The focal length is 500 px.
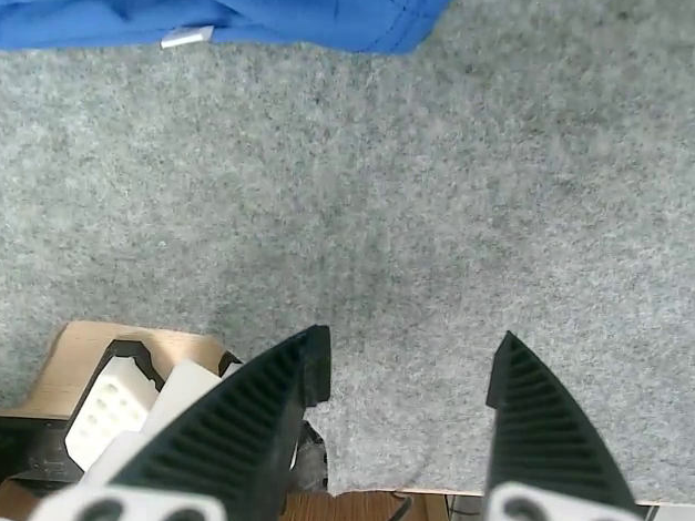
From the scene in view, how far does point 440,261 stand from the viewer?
0.213 m

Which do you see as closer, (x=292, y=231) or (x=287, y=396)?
(x=287, y=396)

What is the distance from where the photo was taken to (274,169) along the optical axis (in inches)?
7.87

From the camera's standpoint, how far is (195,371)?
230mm

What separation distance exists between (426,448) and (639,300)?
123 mm

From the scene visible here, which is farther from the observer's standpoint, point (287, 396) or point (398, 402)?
point (398, 402)

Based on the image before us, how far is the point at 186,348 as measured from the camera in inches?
9.53

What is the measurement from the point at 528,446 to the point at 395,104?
137 mm

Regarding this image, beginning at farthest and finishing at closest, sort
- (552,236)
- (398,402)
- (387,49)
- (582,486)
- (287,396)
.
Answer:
1. (398,402)
2. (552,236)
3. (387,49)
4. (287,396)
5. (582,486)

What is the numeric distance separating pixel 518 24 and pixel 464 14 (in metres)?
0.019

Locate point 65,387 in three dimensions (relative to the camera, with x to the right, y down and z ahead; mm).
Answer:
(-140, 63, 254)

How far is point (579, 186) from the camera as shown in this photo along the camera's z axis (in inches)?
7.79

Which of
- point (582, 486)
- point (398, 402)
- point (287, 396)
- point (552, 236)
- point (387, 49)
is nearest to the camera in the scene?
point (582, 486)

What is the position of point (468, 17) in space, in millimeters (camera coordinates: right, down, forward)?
(43, -86, 175)

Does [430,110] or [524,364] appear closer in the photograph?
[524,364]

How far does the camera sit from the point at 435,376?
0.777 ft

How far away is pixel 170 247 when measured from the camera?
215 millimetres

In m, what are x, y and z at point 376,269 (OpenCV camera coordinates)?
(0.013, 0.004, 0.216)

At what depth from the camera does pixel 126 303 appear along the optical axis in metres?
0.227

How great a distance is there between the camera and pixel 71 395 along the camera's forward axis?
25.6 centimetres

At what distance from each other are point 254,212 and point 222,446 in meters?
0.129

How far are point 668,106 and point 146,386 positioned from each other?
25.0 cm

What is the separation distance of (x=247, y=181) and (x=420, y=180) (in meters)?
0.069
